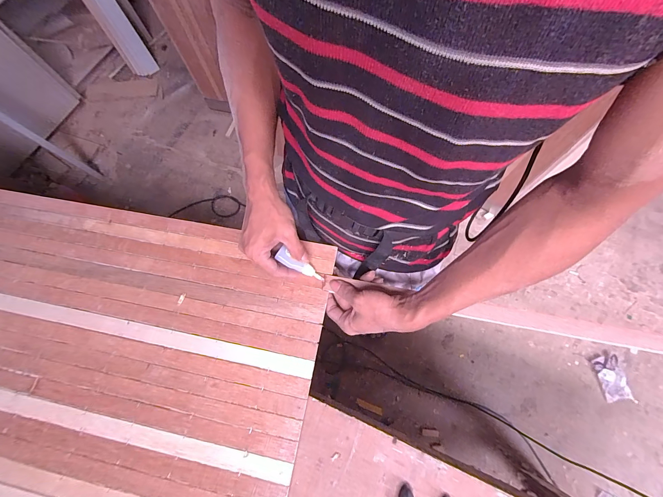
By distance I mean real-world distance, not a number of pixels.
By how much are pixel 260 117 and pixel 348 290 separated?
10.87 inches

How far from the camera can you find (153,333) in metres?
0.47

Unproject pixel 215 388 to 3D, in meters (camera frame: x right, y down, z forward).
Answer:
(-0.170, 0.206, 0.434)

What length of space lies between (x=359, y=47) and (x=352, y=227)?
0.24 m

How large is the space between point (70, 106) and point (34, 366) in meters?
1.88

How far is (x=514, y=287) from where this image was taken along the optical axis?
12.96 inches

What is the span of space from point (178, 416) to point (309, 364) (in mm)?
200

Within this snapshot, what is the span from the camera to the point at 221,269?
495 mm

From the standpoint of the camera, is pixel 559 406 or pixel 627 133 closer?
pixel 627 133

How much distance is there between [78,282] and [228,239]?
25.9 centimetres

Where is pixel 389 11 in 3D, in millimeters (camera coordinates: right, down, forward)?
(34, -140, 174)

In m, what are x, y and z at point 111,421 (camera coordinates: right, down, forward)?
(-0.320, 0.251, 0.428)

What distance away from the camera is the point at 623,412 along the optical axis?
1.17m

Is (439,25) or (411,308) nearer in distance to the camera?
(439,25)

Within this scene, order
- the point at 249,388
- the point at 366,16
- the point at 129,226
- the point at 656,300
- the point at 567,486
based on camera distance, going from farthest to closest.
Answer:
the point at 656,300 → the point at 567,486 → the point at 129,226 → the point at 249,388 → the point at 366,16

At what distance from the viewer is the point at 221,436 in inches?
16.32

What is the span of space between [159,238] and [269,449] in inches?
15.15

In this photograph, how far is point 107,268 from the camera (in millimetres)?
501

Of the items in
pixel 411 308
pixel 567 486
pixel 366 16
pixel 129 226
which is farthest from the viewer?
pixel 567 486

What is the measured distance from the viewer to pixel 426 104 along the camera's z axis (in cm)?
20.9

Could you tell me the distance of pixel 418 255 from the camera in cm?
44.5

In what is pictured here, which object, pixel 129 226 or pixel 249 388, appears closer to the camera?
pixel 249 388

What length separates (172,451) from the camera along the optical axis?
1.347ft
